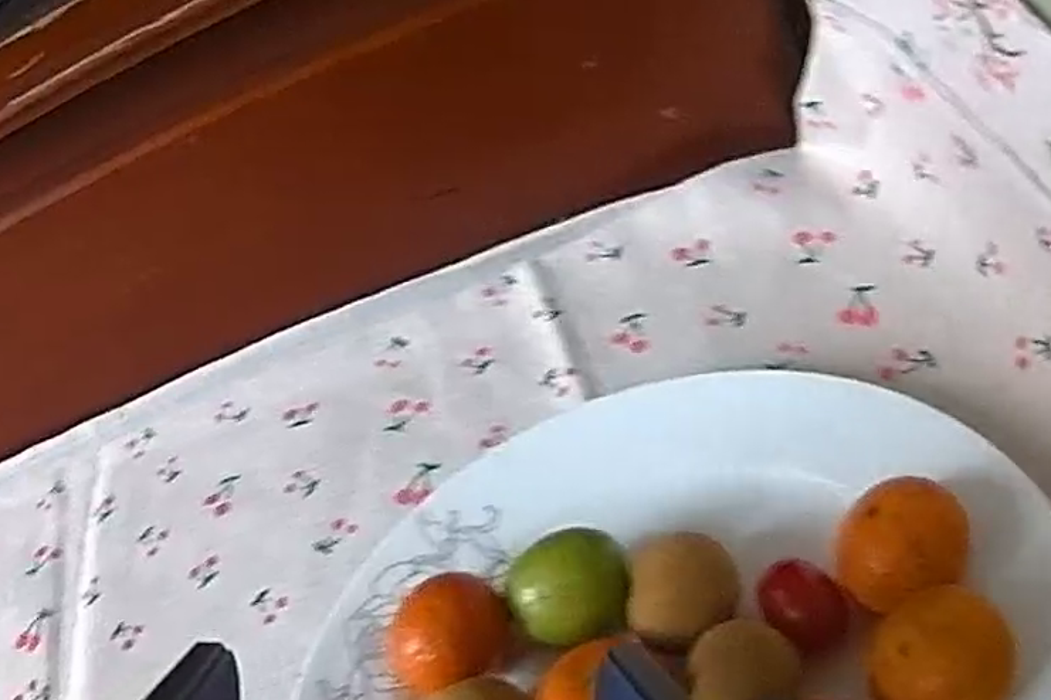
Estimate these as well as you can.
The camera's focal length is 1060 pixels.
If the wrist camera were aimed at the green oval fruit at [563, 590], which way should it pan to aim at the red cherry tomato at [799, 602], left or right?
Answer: right
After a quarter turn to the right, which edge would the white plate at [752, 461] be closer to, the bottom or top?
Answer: bottom
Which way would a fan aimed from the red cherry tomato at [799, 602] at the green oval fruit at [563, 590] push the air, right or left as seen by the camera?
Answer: left
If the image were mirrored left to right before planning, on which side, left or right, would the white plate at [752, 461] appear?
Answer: left
